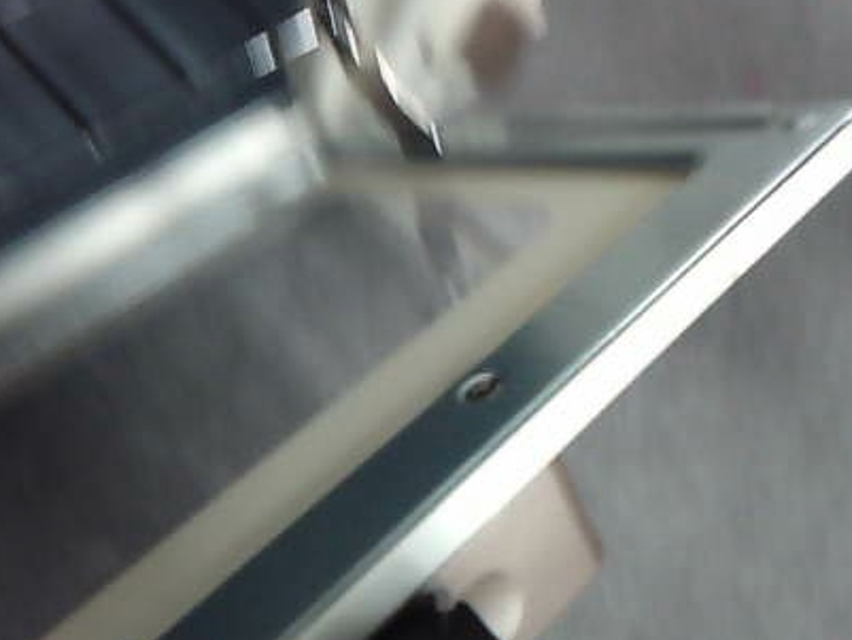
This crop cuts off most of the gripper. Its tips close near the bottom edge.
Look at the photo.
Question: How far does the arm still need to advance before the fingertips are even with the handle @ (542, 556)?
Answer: 0.022 meters

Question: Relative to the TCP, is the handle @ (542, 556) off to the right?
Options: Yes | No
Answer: Yes

